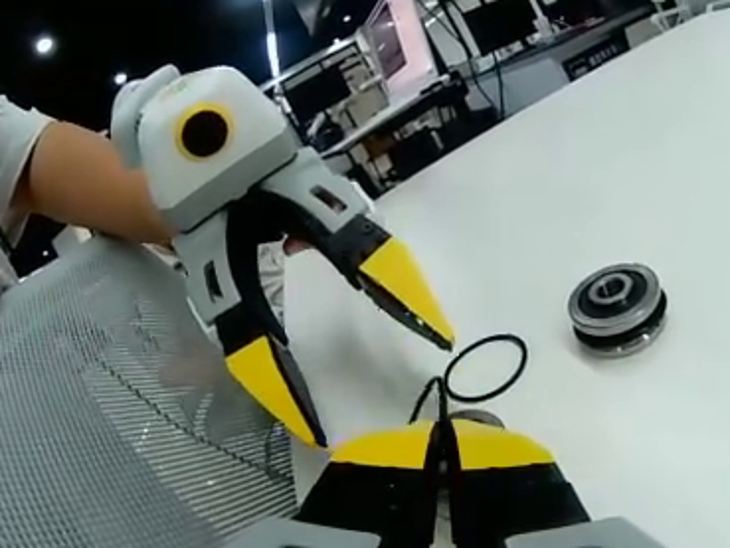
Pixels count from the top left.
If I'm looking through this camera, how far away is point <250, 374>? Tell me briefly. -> Approximately 156 millimetres.
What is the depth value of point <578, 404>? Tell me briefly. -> The depth is 142 millimetres.
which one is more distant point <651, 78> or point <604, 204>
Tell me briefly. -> Point <651, 78> is deeper.
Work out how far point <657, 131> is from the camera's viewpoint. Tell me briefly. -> Around 294 millimetres.
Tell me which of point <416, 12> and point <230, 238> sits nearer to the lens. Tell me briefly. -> Point <230, 238> is nearer.
